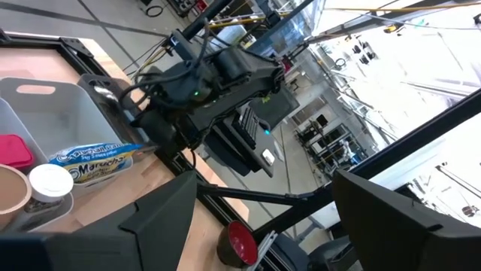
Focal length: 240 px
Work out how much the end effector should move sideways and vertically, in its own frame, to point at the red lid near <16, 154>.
left 11.2 inches; down 2.5 inches
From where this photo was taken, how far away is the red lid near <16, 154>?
11.5 inches
